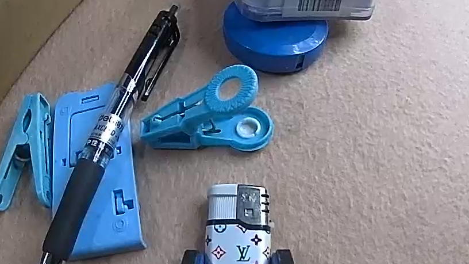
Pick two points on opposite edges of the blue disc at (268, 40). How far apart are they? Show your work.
Physical size ≈ 4.4 cm
Edge pixels: (223, 32), (321, 51)
Size in pixels = √((321 - 223)² + (51 - 32)²) = 100 px
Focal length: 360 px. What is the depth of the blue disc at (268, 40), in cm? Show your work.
Depth = focal length × physical size / size in pixels = 360 × 4.4 / 100 = 15.8 cm
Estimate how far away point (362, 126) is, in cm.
14.7
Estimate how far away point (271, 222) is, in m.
0.133
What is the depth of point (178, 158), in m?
0.143
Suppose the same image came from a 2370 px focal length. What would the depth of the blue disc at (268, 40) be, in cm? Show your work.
Depth = focal length × physical size / size in pixels = 2370 × 4.4 / 100 = 104.3 cm
